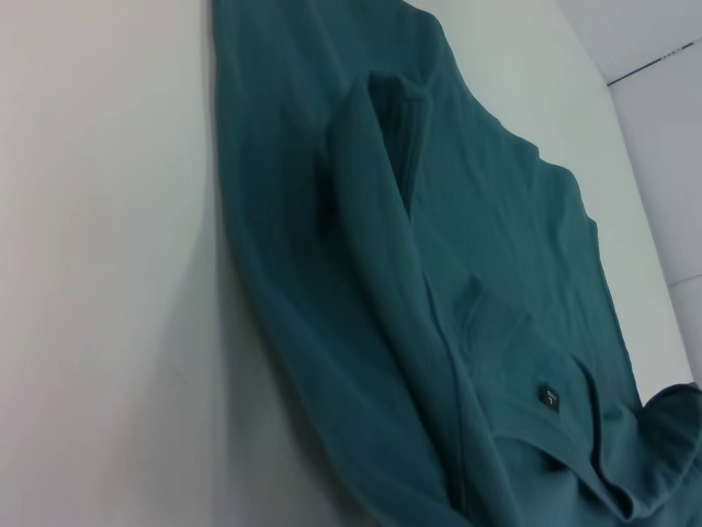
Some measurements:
- More than 300 centimeters between the camera and the surface at <622, 132>?
- No.
- Camera-to-surface at <443, 158> range? Report lengths in cm. Round it.
- 44 centimeters.
- From where the camera sits, does the surface at <618, 390> lie nearer than the surface at <110, 79>?
- No.
- Is the surface at <655, 152> further away from the camera than the surface at <248, 251>?
- Yes.
- Judge whether the surface at <301, 394> lies more than 10 centimeters away from the camera.
- Yes.
- What is the Euclidean distance between the surface at <248, 251> and the surface at <655, 152>? Report lengths in cm. Round it.
- 99 centimeters.
